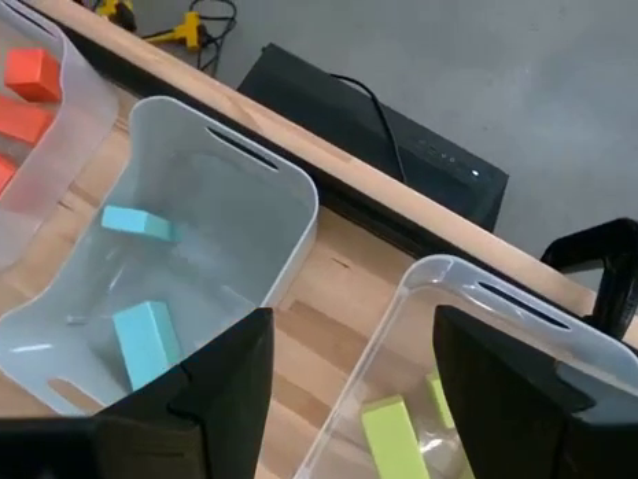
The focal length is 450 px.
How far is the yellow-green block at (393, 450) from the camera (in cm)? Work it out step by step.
True size ≈ 2.9 cm
Endpoints: (373, 458), (416, 443)
Size in the image = √((416 - 373)² + (458 - 443)²) = 46 px
Depth = focal length · true size / size in the image = 450 · 2.9 / 46 = 28.4 cm
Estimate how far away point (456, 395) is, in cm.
9.1
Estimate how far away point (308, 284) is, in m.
0.337
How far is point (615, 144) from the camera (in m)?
1.197
